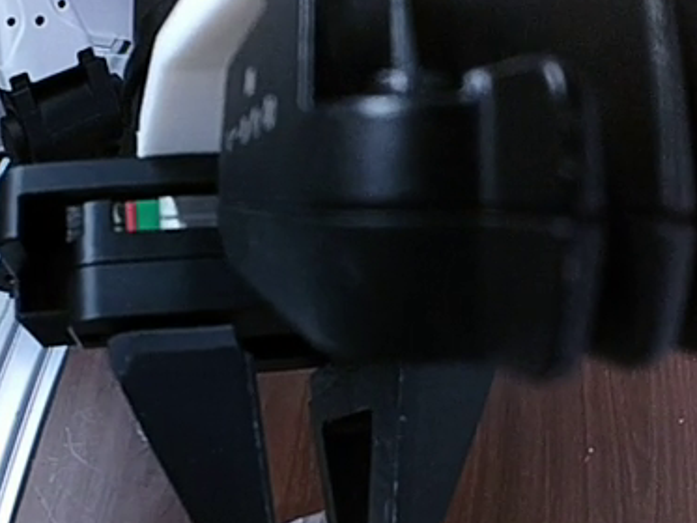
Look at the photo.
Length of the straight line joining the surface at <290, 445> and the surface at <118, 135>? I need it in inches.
about 9.6 in
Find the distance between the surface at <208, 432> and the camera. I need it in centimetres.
about 9.4 cm
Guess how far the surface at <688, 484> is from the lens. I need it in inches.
about 18.5 in
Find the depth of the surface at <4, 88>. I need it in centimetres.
about 35.8 cm
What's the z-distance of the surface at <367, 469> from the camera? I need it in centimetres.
about 13.1 cm
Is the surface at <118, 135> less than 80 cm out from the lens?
yes
